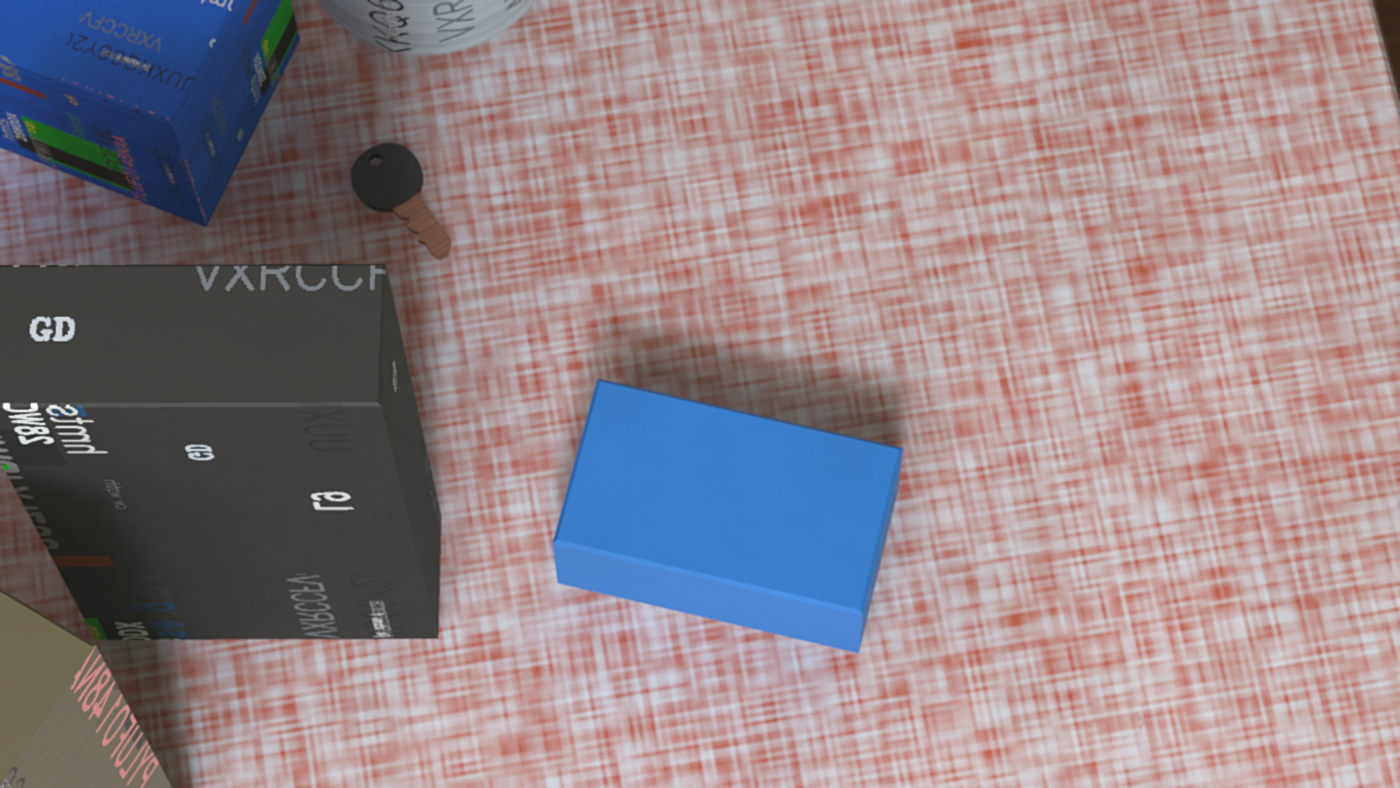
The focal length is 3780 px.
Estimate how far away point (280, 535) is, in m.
0.967
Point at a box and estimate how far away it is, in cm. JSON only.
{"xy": [221, 449], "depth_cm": 90.7}
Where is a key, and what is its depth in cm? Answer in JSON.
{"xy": [399, 193], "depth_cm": 109.6}
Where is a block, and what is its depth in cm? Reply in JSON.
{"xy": [727, 515], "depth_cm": 102.5}
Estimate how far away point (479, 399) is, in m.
1.077
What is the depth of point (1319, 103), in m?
1.108
